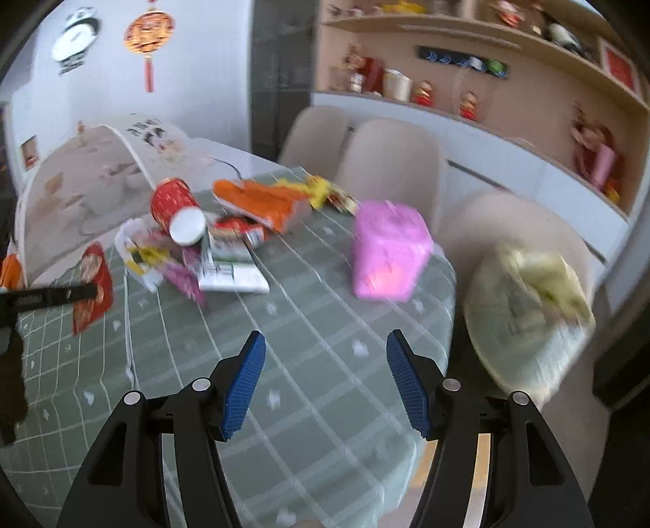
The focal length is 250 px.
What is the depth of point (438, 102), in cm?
97.2
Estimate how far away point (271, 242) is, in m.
0.37
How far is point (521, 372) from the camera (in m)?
0.24
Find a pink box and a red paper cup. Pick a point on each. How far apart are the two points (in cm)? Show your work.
Pink box: pixel (393, 243), depth ≈ 23.6 cm
Red paper cup: pixel (172, 195), depth ≈ 26.4 cm
Difference in the image plane ≈ 26.8 cm
Depth difference = 26.4 − 23.6 = 2.8 cm
Straight-line distance = √(difference in the image plane² + depth difference²) = √(26.8² + 2.8²) = 26.9 cm
